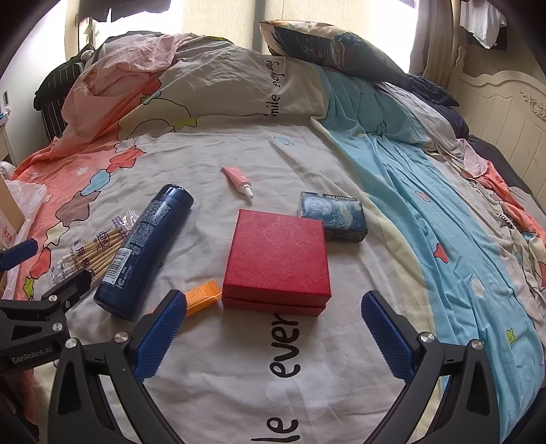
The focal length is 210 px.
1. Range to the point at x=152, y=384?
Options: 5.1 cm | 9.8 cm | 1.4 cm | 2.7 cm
9.8 cm
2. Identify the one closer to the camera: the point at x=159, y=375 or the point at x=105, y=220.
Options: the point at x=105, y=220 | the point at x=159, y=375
the point at x=159, y=375
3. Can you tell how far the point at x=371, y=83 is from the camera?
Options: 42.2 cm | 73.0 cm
42.2 cm
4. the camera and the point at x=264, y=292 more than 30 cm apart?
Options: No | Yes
No
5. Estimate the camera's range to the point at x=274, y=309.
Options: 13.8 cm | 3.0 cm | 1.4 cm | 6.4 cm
13.8 cm
